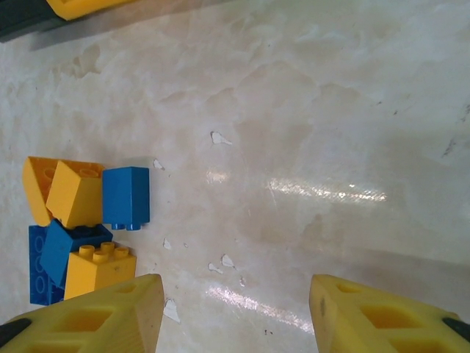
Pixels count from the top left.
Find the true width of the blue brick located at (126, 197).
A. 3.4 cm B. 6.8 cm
A
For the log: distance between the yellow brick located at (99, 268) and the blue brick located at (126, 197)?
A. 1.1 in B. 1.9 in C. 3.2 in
B
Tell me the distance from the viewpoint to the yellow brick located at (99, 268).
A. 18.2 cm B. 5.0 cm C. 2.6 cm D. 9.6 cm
A
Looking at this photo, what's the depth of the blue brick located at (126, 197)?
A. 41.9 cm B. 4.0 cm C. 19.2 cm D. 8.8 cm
C
